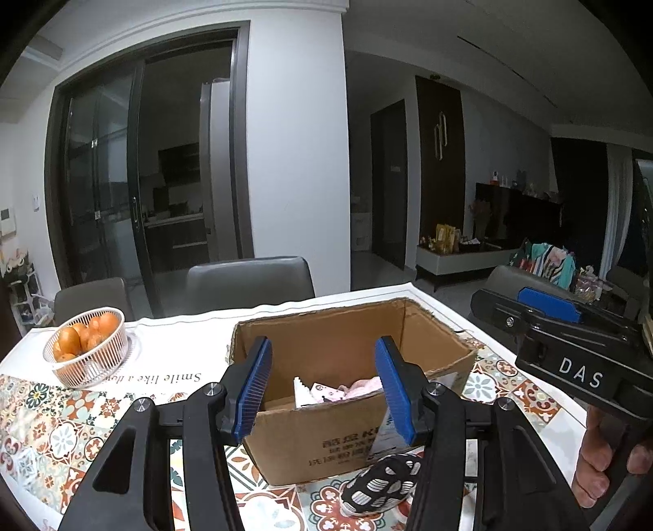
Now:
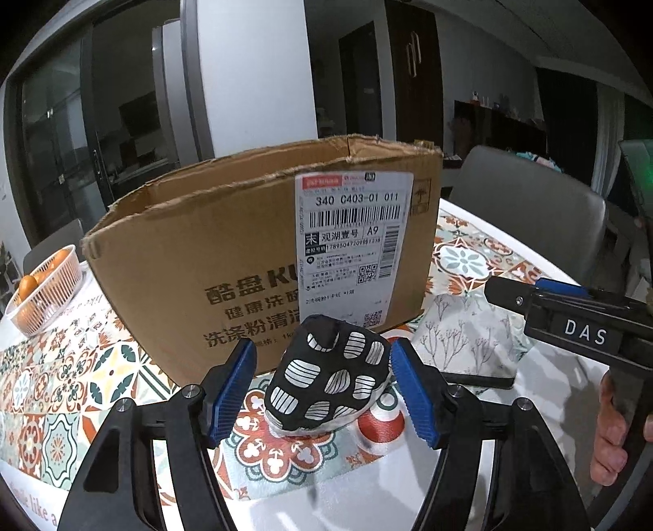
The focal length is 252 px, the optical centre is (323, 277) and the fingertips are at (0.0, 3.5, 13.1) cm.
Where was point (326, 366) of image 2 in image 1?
[391, 480]
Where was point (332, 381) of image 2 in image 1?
[392, 487]
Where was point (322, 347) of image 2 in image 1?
[394, 472]
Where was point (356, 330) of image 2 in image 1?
[409, 459]
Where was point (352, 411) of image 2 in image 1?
[396, 500]
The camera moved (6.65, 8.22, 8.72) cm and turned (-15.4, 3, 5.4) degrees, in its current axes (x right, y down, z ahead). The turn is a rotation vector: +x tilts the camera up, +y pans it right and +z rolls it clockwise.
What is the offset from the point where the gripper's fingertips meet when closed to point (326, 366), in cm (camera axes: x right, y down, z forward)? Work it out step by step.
Same point in image 1: (391, 480)
Lens distortion: too large to triangulate
Estimated depth: about 12.9 cm
Right of the camera: about 0.2 cm
Down from the camera: about 4.8 cm
From the fingertips = (right, down, depth) - fingertips = (0.2, 4.8, 12.9) - (0.0, 3.5, 13.1) = (0.2, 1.3, -0.2) cm
Between the fingers? maybe
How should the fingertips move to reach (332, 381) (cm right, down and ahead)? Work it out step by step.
Same point in image 1: (392, 487)
Lens distortion: too large to triangulate
Estimated depth: about 13.4 cm
Right of the camera: about 0.5 cm
Down from the camera: about 5.9 cm
From the fingertips = (right, down, depth) - fingertips = (0.5, 5.9, 13.4) - (0.0, 3.5, 13.1) = (0.5, 2.4, 0.3) cm
Between the fingers? no
